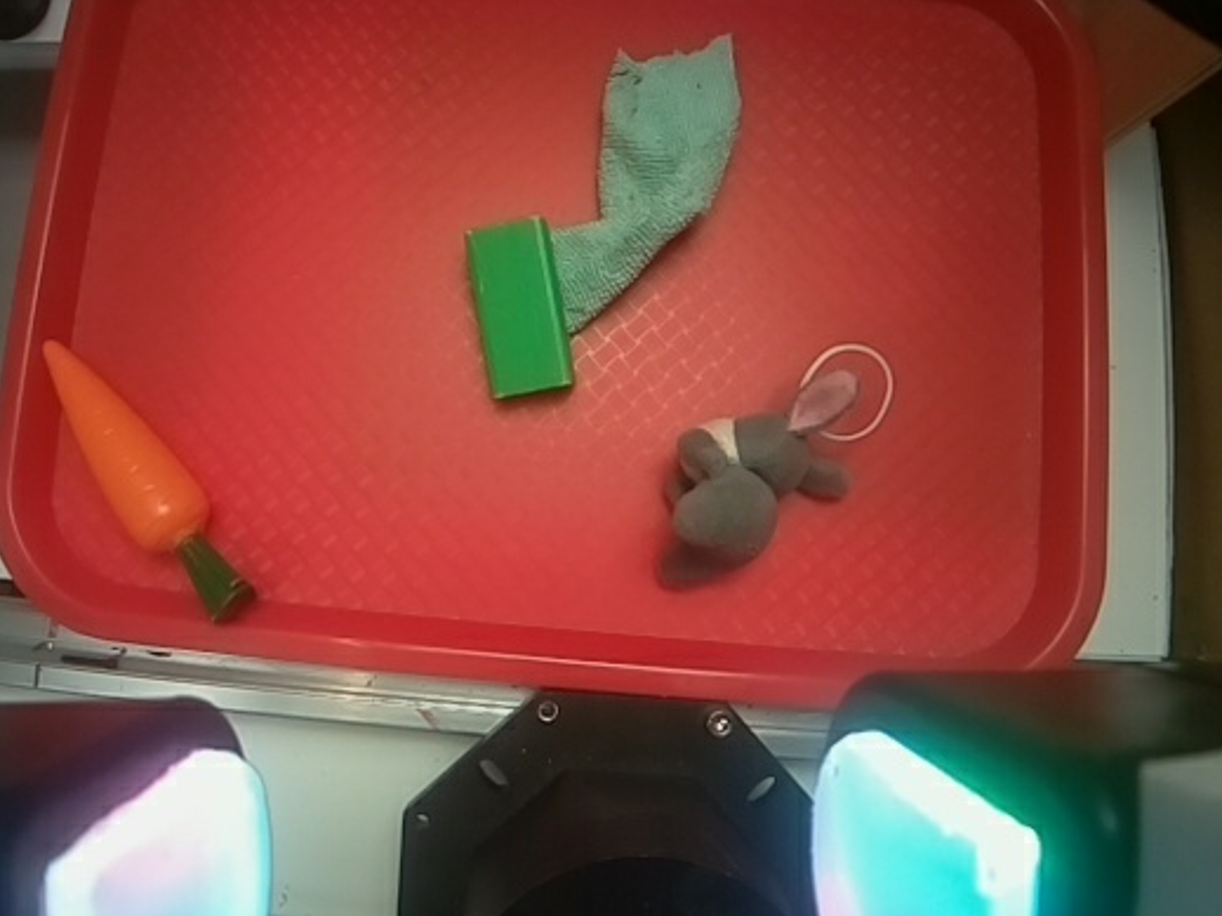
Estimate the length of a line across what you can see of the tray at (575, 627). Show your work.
True size: about 41.6 cm
Edge pixels: (25, 248), (1104, 337)
Apparent size = sqrt((1104 - 25)^2 + (337 - 248)^2) = 1083 px
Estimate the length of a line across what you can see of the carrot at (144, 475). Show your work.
True size: about 3.0 cm
Edge pixels: (107, 503), (173, 454)
Apparent size = sqrt((173 - 107)^2 + (503 - 454)^2) = 82 px
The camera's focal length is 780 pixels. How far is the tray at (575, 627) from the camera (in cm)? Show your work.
Depth = focal length * true size / apparent size = 780 * 41.6 / 1083 = 30.0 cm
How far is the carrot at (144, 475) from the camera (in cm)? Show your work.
Depth = focal length * true size / apparent size = 780 * 3.0 / 82 = 28.5 cm
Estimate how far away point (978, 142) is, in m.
0.30
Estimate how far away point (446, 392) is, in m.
0.29
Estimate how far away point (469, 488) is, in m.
0.29
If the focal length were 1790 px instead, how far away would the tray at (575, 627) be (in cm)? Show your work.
Depth = focal length * true size / apparent size = 1790 * 41.6 / 1083 = 68.8 cm
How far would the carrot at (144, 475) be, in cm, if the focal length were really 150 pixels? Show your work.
Depth = focal length * true size / apparent size = 150 * 3.0 / 82 = 5.5 cm
